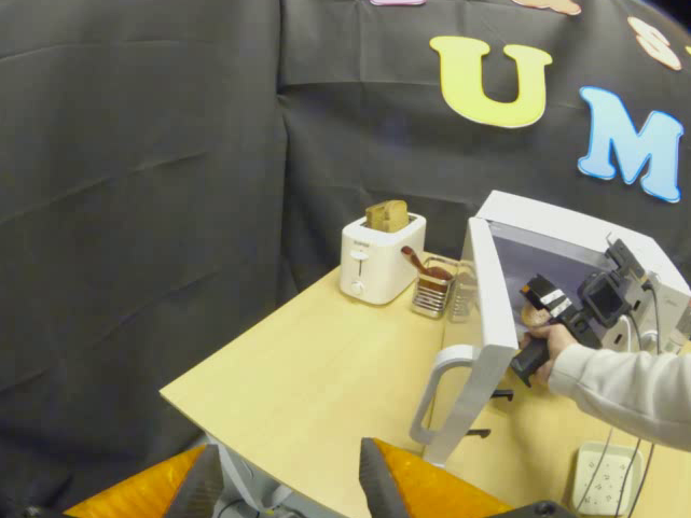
(1) Determine the distance from the small rack @ (434, 292) to the white toaster @ (379, 259). Answer in a sentence.
Solution: The distance is about 14.2cm.
(2) distance camera the microwave oven @ (572, 246)
Tell me briefly.
Solution: Roughly 50.1cm from the viewpoint.
(3) What is the distance between the camera and the small rack @ (434, 292)? Tell me briefly.
Solution: About 71.0cm from the camera.
(4) Please determine how far apart the wooden table @ (312, 399) and the point at (238, 102) are. Answer in a sentence.
Solution: They're about 87.5cm apart.
(5) Length of the straight line joining the microwave oven @ (572, 246) and the point at (26, 460)? Answer in a sentence.
Solution: My estimate is 136.4cm.
(6) how much further back is the white toaster @ (379, 259) compared to the wooden table @ (312, 399)
Tell me briefly.
Solution: 21.2cm farther.
